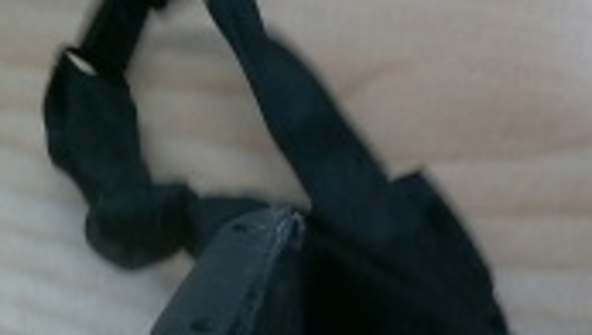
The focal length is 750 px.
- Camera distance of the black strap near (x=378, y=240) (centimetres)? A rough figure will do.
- In camera coordinates, the black strap near (x=378, y=240) has a depth of 11 cm.
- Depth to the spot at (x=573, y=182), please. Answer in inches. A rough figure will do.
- From where the picture was taken, the spot at (x=573, y=182) is about 5 in away.
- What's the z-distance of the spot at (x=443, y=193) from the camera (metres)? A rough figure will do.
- Relative to the camera, the spot at (x=443, y=193) sits at a depth of 0.13 m.
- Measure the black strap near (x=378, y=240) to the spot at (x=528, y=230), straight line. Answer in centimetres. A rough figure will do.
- The black strap near (x=378, y=240) and the spot at (x=528, y=230) are 3 cm apart.
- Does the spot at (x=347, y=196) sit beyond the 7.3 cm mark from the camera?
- Yep
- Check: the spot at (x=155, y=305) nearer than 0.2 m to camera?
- Yep
